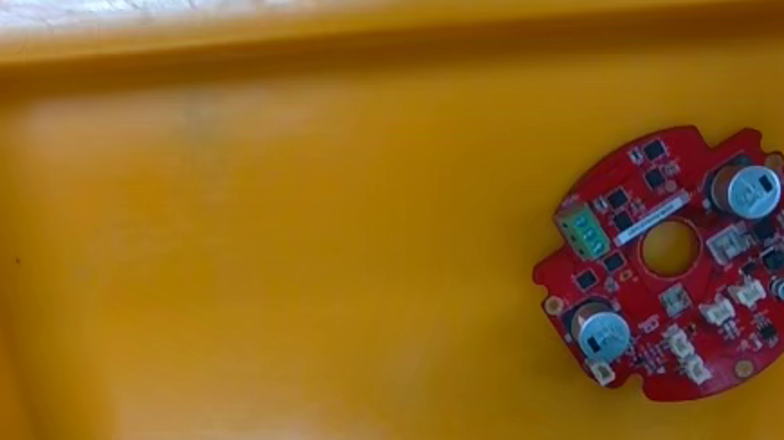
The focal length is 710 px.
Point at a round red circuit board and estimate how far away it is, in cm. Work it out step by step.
Location: (678, 265)
Edge pixels: (615, 152), (751, 379)
Span in the image = sqrt((751 - 615)^2 + (379 - 152)^2) = 265 px
Real span ≈ 9.1 cm
Depth = focal length * real span / span in the image = 710 * 9.1 / 265 = 24.4 cm
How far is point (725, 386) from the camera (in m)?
0.24
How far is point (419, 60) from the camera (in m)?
0.22
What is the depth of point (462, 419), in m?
0.26
